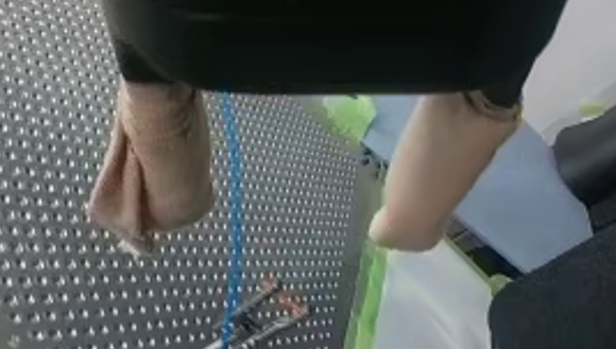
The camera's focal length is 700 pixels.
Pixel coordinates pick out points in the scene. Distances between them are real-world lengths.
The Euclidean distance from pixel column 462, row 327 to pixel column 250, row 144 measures forty-two centimetres.
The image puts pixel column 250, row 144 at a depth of eighty-five centimetres.
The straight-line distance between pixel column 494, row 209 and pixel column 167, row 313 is eighty centimetres.
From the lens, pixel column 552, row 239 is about one hundred thirty-two centimetres away.
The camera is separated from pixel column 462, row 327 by one hundred two centimetres.
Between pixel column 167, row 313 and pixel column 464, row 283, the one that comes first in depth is pixel column 167, row 313.
